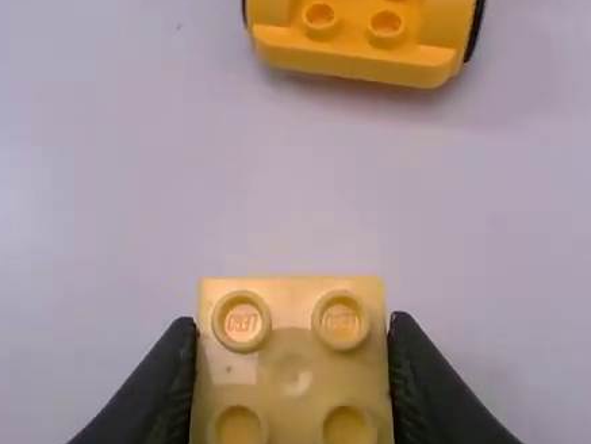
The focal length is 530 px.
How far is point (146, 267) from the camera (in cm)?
12.8
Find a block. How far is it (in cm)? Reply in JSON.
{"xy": [292, 386], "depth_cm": 8.2}
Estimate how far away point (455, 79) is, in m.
0.146
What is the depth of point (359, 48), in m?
0.129
